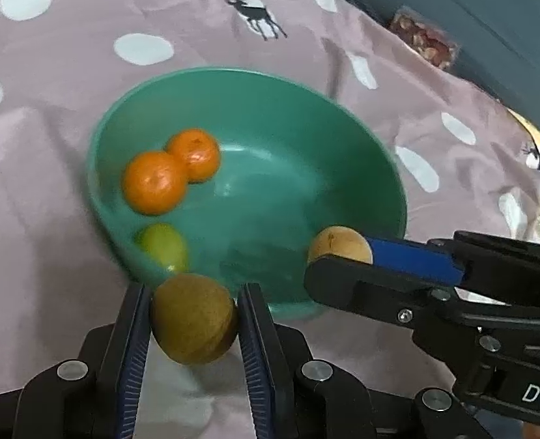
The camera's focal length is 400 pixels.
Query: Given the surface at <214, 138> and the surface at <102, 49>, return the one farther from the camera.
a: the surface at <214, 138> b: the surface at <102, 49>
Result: b: the surface at <102, 49>
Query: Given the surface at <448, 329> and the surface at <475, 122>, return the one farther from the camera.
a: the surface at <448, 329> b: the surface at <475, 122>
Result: b: the surface at <475, 122>
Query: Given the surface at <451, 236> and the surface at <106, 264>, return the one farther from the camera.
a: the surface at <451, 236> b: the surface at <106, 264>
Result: a: the surface at <451, 236>
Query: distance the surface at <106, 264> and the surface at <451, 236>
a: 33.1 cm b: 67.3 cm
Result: a: 33.1 cm
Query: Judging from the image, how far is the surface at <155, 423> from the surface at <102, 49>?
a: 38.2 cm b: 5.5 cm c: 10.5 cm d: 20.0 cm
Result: a: 38.2 cm
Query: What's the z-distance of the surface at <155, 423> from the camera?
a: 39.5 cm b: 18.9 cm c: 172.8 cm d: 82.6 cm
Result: b: 18.9 cm
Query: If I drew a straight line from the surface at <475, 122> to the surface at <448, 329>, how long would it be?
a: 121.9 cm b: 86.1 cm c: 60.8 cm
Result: c: 60.8 cm
